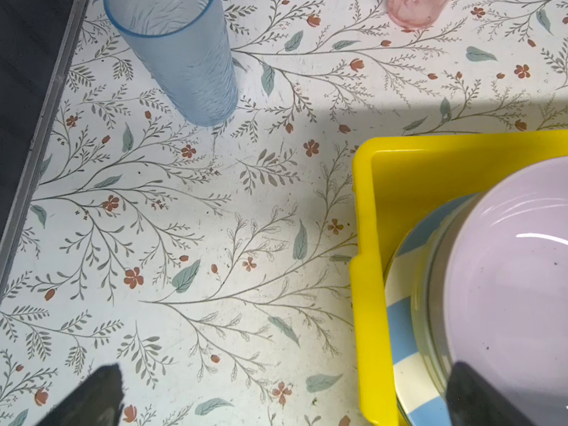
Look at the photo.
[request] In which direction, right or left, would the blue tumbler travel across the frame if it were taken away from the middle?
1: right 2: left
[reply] 2
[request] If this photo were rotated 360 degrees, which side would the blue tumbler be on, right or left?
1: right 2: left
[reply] 2
